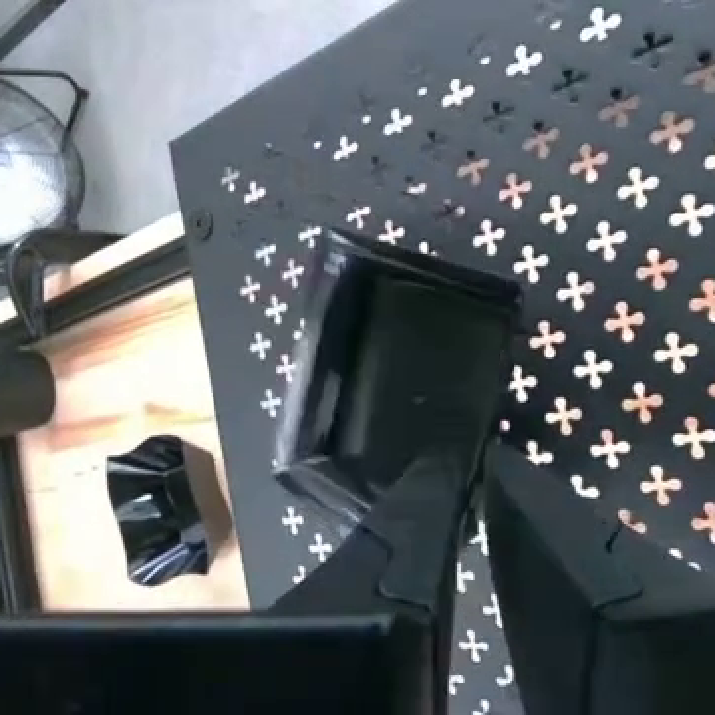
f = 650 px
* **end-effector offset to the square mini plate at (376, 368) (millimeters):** left 19; up 8; forward 25
